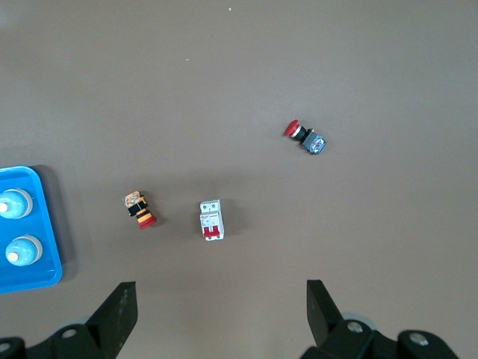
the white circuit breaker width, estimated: 1.5 inches
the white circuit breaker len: 3.0 inches
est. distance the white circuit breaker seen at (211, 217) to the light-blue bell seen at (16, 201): 15.9 inches
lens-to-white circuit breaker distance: 22.2 inches
